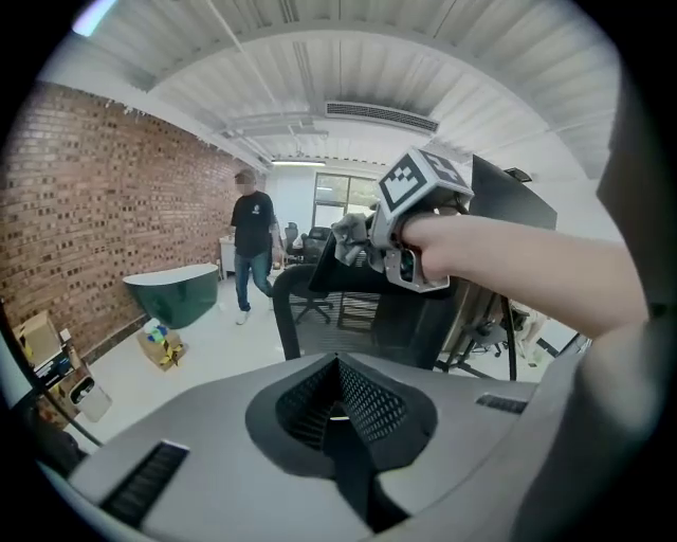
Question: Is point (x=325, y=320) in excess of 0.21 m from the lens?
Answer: yep

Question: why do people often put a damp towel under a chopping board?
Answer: It stops the board from sliding around while you cut.

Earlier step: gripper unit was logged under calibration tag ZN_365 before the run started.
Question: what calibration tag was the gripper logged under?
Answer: ZN_365

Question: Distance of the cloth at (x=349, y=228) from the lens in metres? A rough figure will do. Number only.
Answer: 0.3

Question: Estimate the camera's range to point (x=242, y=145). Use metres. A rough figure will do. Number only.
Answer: 2.4

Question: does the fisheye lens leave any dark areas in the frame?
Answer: Yes, the corners are black from the round fisheye view.

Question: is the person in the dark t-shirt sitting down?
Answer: No, they're on their feet

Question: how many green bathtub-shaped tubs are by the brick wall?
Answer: Just one

